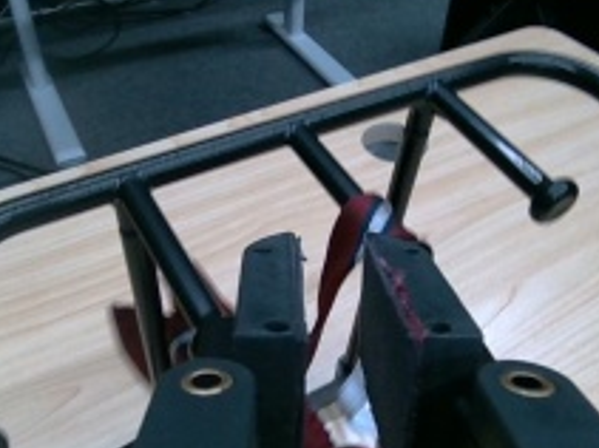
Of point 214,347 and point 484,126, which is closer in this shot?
point 214,347

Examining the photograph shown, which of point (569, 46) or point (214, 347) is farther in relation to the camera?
point (569, 46)

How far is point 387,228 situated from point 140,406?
22.3 cm

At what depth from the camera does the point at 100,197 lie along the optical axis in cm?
13.8

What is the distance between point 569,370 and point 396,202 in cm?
19.3

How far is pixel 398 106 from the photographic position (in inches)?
6.80

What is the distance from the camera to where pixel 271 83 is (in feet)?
5.504

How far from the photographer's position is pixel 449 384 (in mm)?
77

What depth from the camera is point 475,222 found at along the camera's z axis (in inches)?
16.27

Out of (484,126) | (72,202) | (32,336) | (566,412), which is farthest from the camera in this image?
(32,336)

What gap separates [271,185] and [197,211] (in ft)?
0.183

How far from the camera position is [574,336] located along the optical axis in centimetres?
35.1

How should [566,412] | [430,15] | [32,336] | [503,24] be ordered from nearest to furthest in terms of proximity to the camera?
[566,412] → [32,336] → [503,24] → [430,15]

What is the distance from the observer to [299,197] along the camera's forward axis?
421 millimetres

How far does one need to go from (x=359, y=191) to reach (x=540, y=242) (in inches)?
12.12

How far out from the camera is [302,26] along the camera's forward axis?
1.802 meters

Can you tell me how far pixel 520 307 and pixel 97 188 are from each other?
0.290 m

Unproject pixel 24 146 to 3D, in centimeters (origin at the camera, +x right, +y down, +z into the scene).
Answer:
(-65.7, -18.6, 144.6)

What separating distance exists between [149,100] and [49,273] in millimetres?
1299

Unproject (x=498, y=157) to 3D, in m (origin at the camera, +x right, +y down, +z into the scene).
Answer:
(0.050, -0.017, 0.159)

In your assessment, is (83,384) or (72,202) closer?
(72,202)

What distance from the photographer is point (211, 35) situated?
1.848 metres

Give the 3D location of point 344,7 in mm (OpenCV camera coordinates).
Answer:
(144, -701, 2037)
